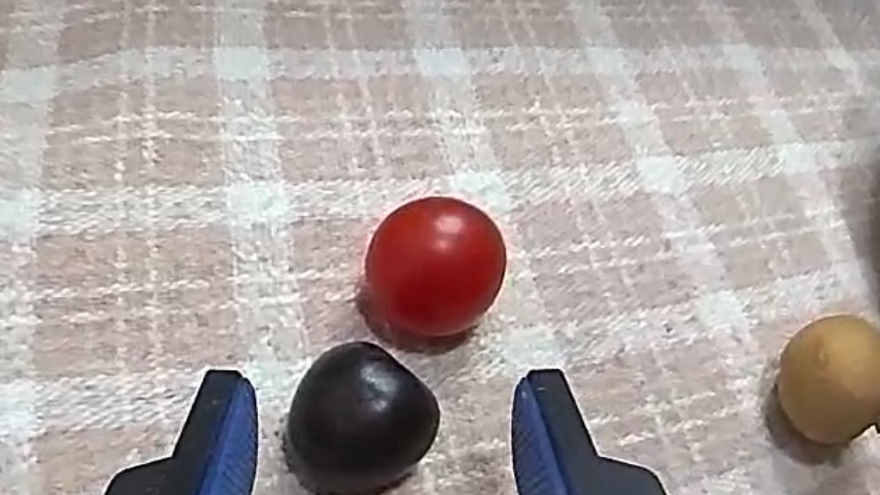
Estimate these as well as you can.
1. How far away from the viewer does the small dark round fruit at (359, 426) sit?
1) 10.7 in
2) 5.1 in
2) 5.1 in
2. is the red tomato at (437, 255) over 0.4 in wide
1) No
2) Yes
2) Yes
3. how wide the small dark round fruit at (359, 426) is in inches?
0.9 in.
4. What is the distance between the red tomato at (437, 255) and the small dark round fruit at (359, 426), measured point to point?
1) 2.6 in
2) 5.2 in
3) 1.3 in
3) 1.3 in
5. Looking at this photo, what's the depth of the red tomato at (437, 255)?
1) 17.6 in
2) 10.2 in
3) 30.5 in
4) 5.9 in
4) 5.9 in
